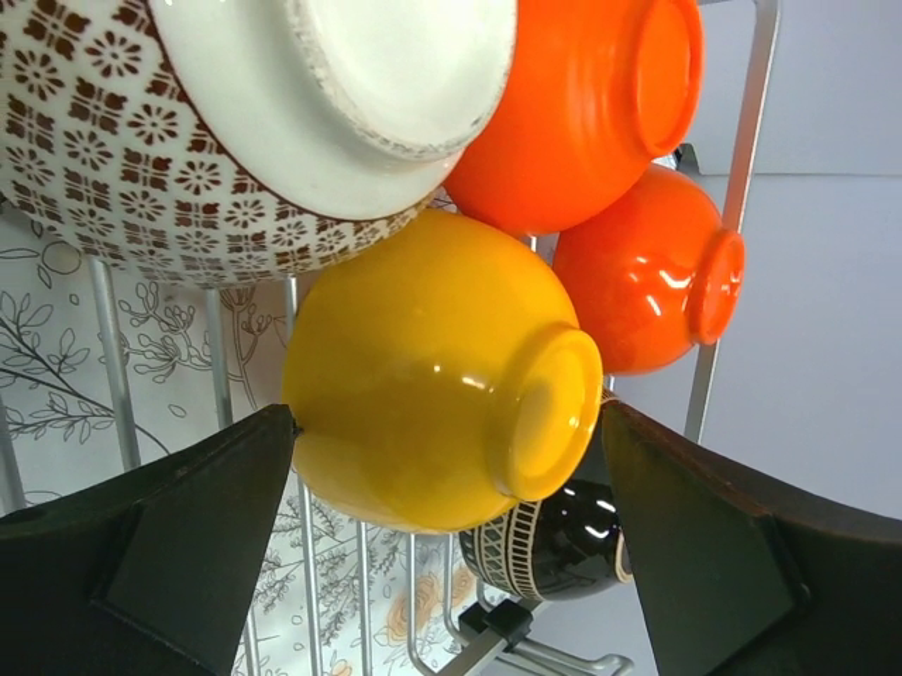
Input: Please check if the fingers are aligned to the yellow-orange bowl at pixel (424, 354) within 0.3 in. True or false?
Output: False
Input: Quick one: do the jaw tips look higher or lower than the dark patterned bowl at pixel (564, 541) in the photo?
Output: The jaw tips are higher in the photo.
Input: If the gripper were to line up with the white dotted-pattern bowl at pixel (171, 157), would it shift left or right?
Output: I'm going with left.
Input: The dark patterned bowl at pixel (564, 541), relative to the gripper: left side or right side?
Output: Right.
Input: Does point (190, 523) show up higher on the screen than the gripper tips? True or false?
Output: False.
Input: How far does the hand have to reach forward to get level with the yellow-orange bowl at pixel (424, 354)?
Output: Something like 0.005 m.
